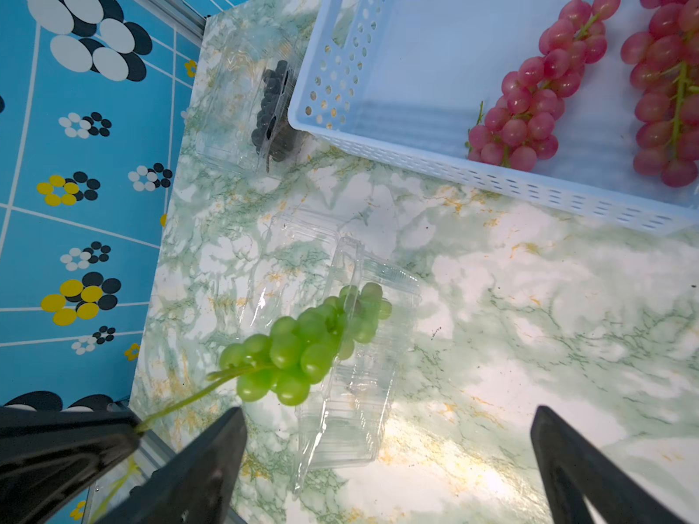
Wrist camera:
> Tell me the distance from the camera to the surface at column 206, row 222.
19.8 in
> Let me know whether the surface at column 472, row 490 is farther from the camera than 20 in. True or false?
false
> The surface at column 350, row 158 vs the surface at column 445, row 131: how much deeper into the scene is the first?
2.6 in
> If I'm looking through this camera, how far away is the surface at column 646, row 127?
7.3 in
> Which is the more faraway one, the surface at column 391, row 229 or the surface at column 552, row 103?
the surface at column 391, row 229
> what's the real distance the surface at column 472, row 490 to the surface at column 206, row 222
19.2 in
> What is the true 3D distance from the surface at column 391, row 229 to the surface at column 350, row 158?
4.0 in
